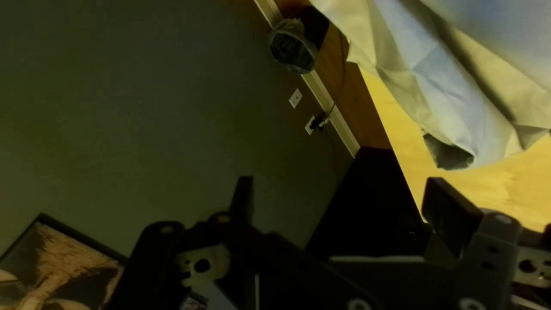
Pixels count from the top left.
Input: Find the sheet. Give the pixel, then the depth in millimetres.
Output: 456,86, 197 mm
Input: Tell me the distance from the viewpoint to point 65,71. Reply in plain English.
Output: The distance between the lens and point 65,71 is 1070 mm.
